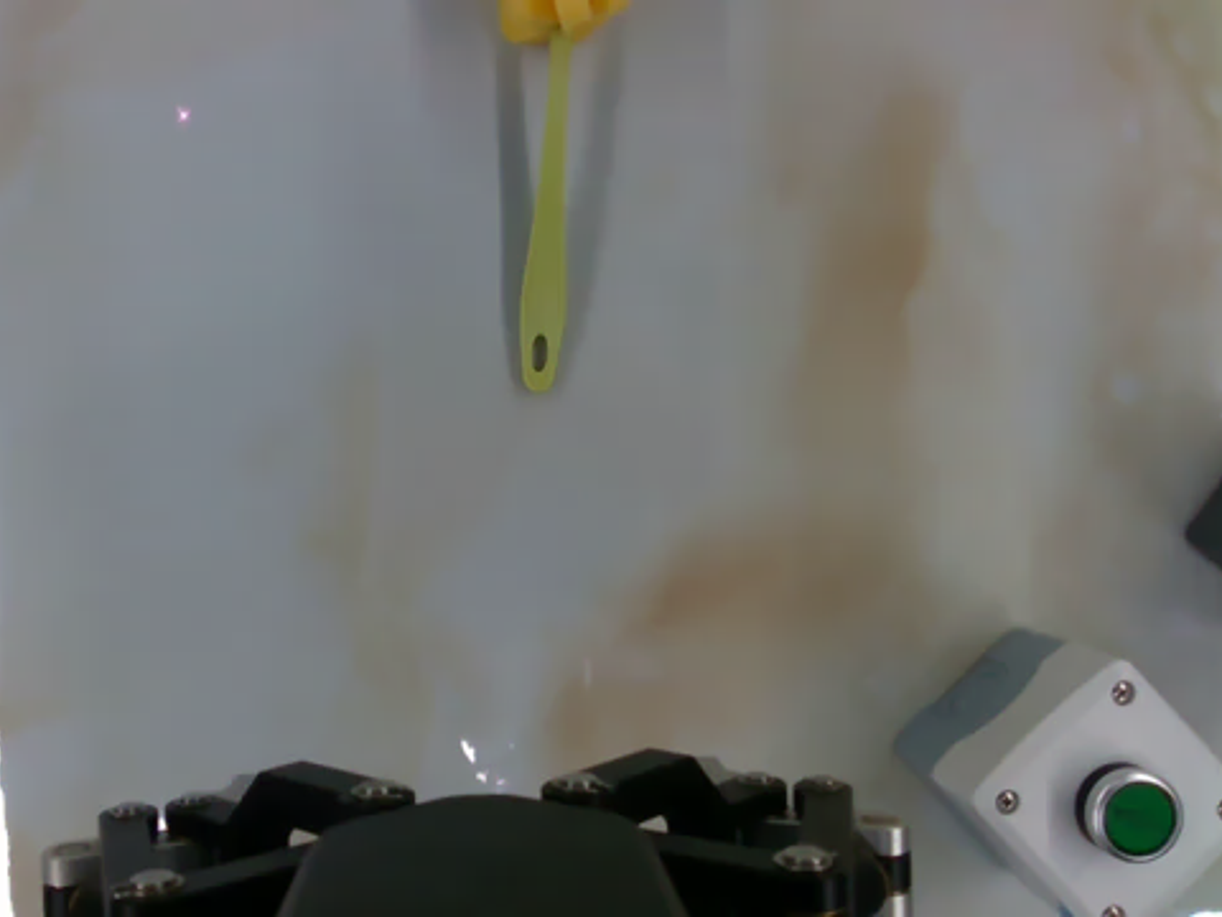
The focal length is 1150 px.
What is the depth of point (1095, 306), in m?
0.444
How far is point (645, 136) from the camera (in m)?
0.440
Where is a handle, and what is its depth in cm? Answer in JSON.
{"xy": [546, 250], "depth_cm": 43.6}
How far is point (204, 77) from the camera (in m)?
0.436
